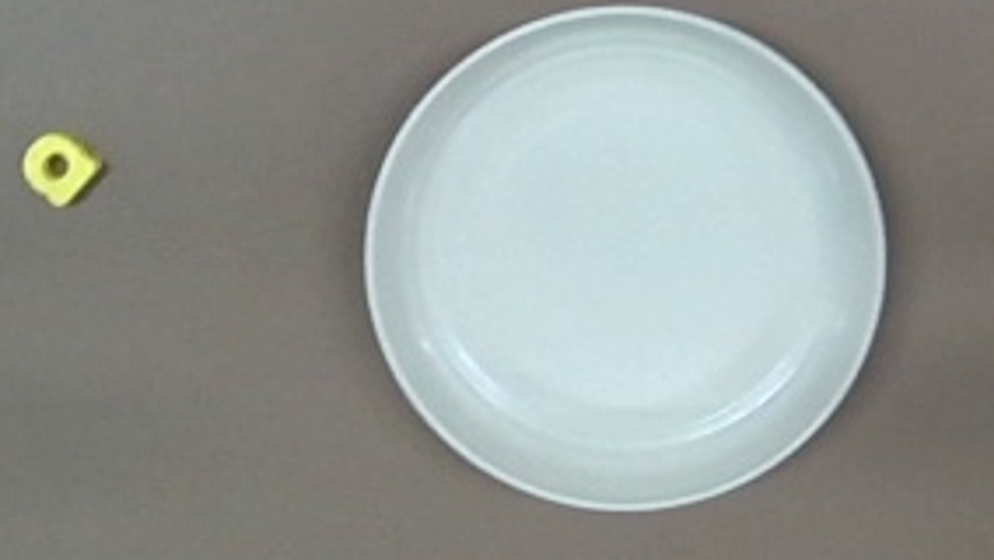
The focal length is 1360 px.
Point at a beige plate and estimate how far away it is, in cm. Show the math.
Position in the image: (631, 257)
Opposite edges: (365, 259), (887, 259)
Apparent size = 887 - 365 = 522 px
Physical size ≈ 20.0 cm
Distance from the camera = focal length · physical size / apparent size = 1360 · 20.0 / 522 = 52.1 cm
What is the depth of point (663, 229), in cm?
53.5
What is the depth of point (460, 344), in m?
0.540
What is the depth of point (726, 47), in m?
0.511
